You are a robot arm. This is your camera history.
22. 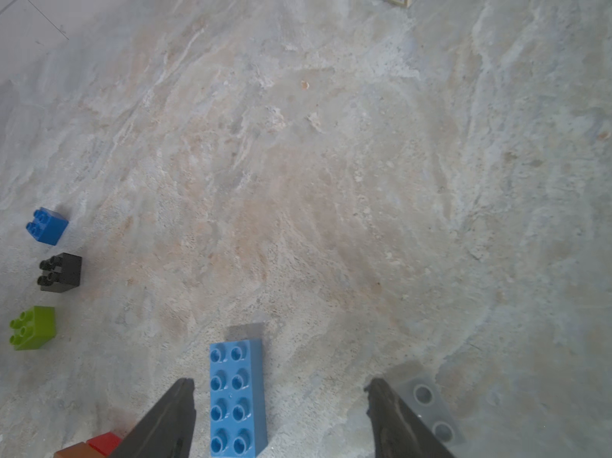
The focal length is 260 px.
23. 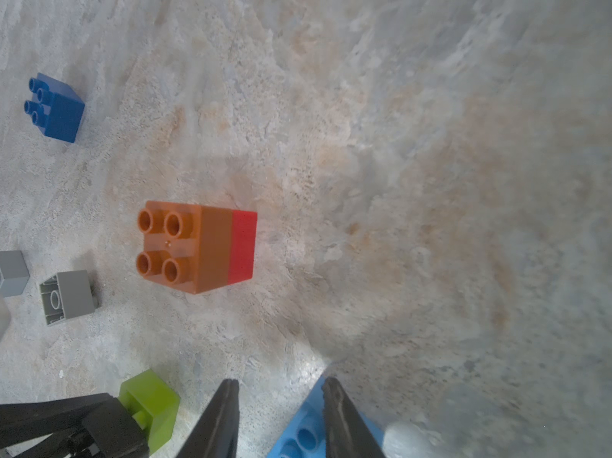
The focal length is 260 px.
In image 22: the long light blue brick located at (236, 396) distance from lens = 16cm
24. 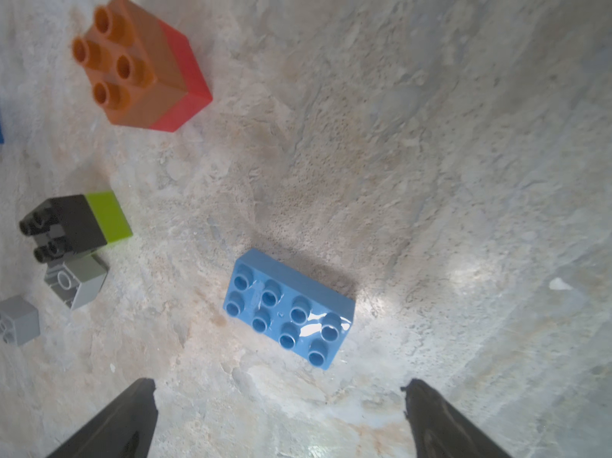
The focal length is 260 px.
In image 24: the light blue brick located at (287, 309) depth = 13cm
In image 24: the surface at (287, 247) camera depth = 14cm
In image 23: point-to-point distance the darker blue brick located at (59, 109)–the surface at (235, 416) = 24cm
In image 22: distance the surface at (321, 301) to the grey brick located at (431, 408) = 8cm
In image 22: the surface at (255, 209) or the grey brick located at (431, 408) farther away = The surface at (255, 209)
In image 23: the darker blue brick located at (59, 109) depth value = 18cm
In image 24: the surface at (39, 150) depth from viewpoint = 18cm
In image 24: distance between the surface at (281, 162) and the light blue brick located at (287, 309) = 7cm
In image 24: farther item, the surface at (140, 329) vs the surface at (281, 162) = The surface at (140, 329)
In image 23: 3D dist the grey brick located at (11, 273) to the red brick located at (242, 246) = 28cm
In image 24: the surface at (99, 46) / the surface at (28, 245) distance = 22cm
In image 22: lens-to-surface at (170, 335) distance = 21cm
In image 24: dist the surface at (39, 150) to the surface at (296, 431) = 27cm
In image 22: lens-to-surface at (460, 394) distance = 15cm
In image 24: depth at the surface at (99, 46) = 10cm
